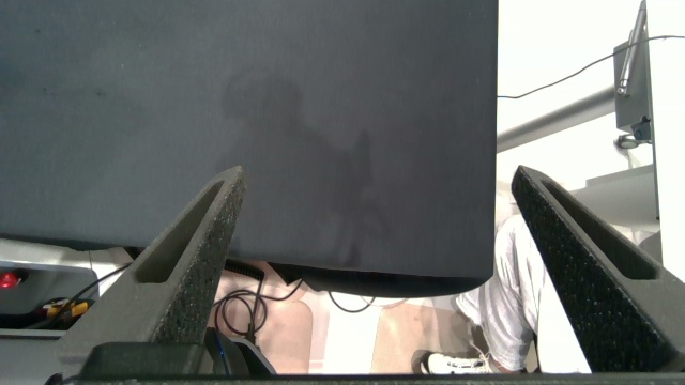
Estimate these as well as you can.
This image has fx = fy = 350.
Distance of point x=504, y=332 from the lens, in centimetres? 87.3 cm.
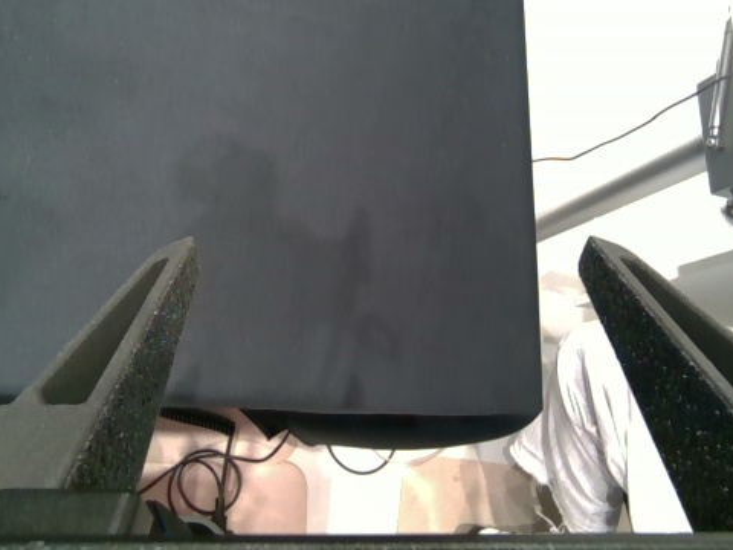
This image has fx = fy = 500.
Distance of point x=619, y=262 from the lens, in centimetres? 11.2 cm.
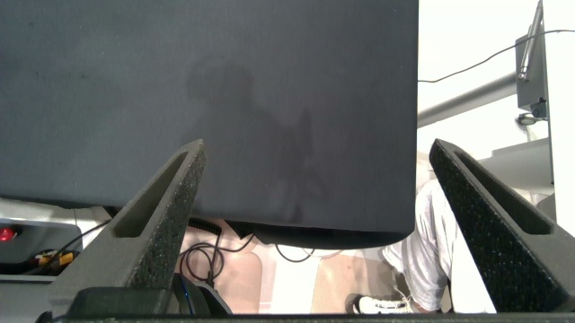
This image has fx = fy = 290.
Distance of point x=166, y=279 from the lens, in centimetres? 8.6 cm.
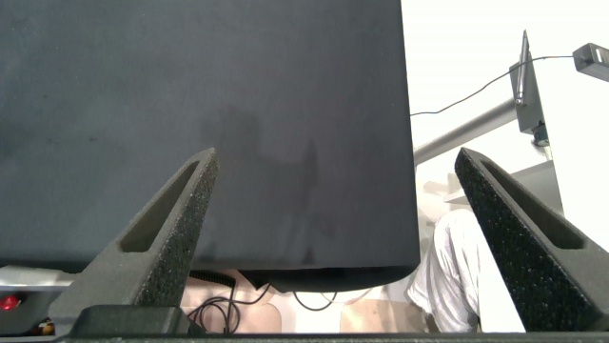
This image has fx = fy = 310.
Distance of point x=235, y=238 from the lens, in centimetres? 31.2 cm.
